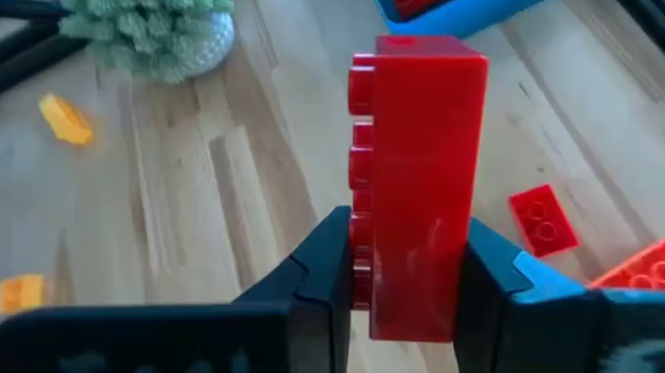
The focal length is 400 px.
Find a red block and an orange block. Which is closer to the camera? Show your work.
Red block: pixel (537, 209), depth ≈ 28.8 cm
Orange block: pixel (66, 120), depth ≈ 44.1 cm
Depths: 28.8 < 44.1
Answer: red block
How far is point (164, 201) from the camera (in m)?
0.403
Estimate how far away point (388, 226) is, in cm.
8.1
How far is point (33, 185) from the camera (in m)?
0.462
